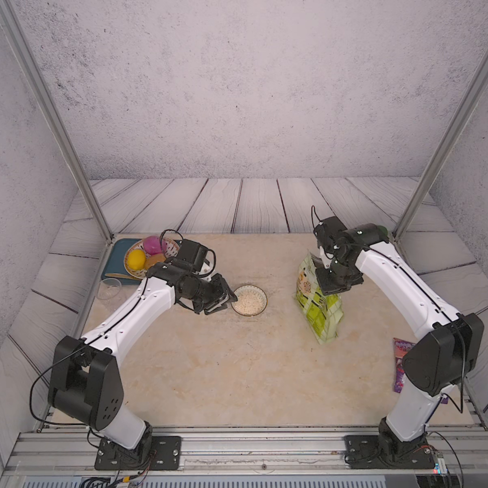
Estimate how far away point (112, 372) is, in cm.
44.1
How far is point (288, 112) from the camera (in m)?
0.908
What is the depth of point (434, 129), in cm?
94.8
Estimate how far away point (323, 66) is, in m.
0.822
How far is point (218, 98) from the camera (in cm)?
88.1
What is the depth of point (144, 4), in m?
0.719
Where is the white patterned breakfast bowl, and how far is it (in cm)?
(252, 300), 98.0 cm
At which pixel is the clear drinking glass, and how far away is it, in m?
(107, 288), 1.030 m
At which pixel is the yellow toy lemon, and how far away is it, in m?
(136, 258), 1.094 m
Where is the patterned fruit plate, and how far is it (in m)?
(172, 244), 1.162 m
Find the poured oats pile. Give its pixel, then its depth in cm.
(252, 300), 98.1 cm
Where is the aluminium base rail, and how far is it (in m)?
(204, 452), 0.758 m
